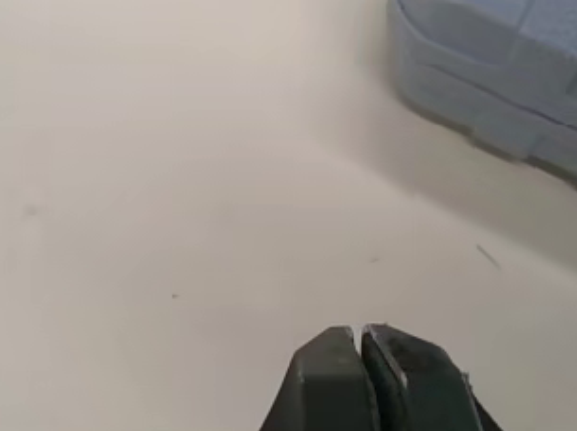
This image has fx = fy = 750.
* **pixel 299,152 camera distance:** 17.2 cm
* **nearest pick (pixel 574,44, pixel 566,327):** pixel 574,44
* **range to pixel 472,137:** 17.2 cm
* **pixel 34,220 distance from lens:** 16.8 cm
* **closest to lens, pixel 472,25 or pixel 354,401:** pixel 354,401
